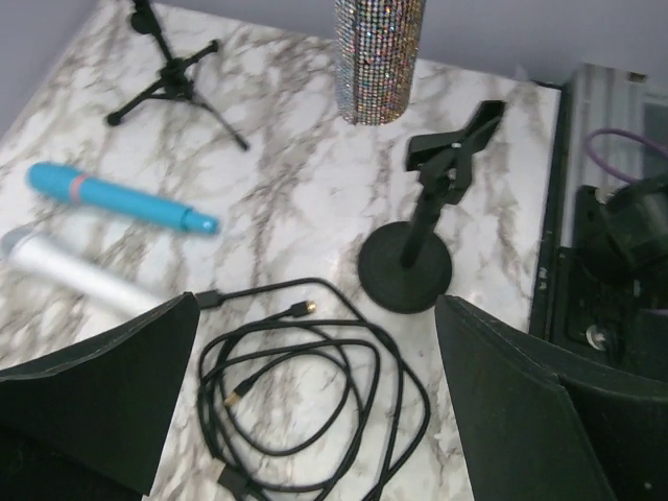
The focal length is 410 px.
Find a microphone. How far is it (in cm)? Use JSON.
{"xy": [58, 182], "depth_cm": 47.7}
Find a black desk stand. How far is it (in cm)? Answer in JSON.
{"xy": [404, 265], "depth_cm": 45.6}
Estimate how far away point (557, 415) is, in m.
0.071
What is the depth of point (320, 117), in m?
0.558
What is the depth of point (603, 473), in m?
0.063
